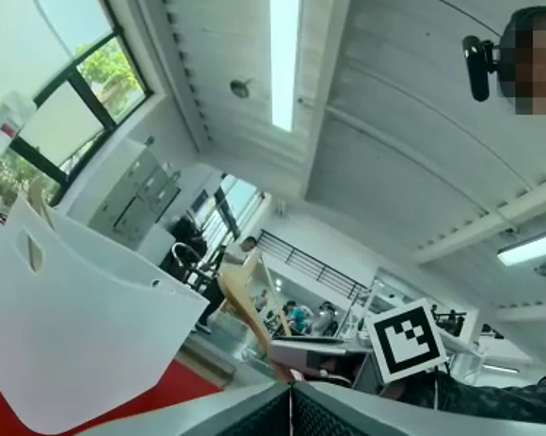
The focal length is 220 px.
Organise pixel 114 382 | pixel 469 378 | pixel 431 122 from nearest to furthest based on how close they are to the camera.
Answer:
pixel 114 382
pixel 431 122
pixel 469 378

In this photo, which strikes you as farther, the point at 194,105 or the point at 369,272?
the point at 369,272

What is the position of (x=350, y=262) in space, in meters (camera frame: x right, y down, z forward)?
(1.670, 0.925, 4.533)

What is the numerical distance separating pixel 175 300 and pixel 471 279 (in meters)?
4.098

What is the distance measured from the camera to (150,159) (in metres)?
2.490

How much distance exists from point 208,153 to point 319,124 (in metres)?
2.380

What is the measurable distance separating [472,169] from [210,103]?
3.191 metres

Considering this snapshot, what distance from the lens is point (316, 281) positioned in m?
4.386

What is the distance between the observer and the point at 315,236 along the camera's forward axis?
15.731 ft

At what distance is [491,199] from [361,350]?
8.461 feet

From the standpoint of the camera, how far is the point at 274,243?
15.891 ft

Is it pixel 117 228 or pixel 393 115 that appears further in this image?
pixel 117 228

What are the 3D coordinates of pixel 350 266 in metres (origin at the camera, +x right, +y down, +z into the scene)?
(1.664, 1.015, 4.496)

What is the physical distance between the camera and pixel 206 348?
2653mm

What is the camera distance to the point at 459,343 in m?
2.095

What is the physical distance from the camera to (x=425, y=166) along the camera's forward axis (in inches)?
77.96

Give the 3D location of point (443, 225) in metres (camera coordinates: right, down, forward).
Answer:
(2.131, 0.008, 2.362)

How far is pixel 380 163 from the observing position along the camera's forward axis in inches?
91.51

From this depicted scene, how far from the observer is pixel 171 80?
2618mm

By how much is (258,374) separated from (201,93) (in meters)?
3.935

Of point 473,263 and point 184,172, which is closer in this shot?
point 473,263

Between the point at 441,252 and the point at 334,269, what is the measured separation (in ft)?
7.800

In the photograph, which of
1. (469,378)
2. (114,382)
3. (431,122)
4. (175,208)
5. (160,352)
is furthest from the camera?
(175,208)
